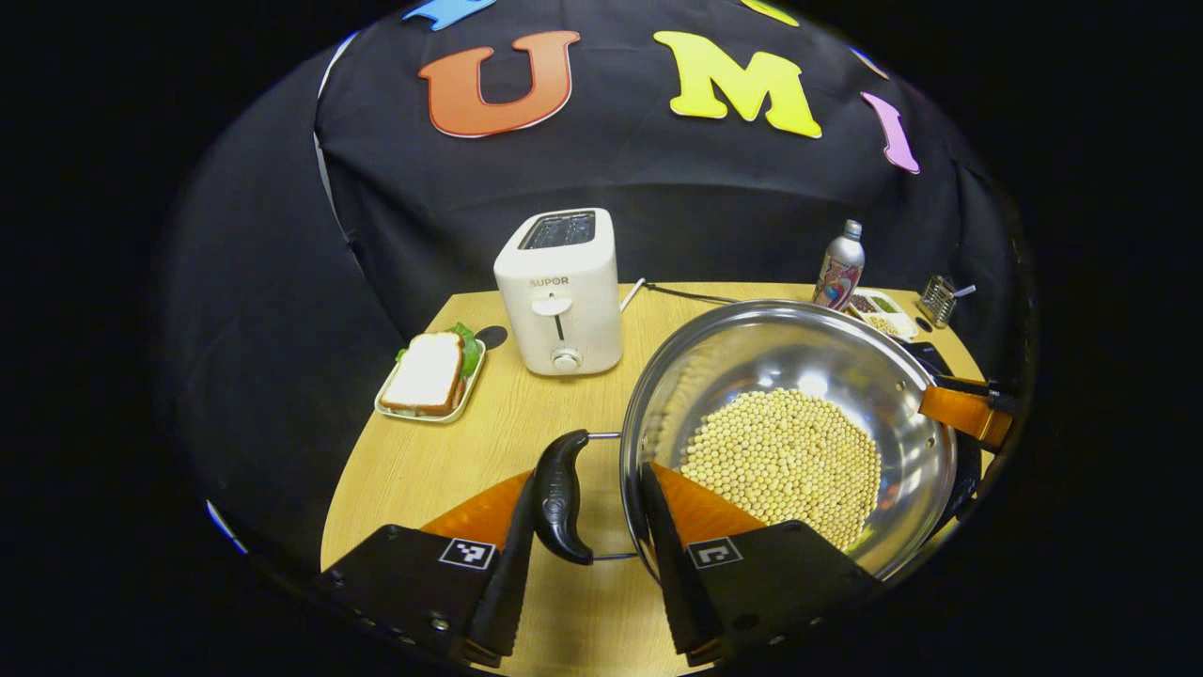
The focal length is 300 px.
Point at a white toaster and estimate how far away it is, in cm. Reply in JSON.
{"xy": [553, 269], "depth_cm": 25.4}
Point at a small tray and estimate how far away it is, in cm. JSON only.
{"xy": [407, 415], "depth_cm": 28.9}
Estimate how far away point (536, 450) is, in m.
0.27
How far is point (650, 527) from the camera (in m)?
0.10
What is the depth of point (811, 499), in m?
0.14
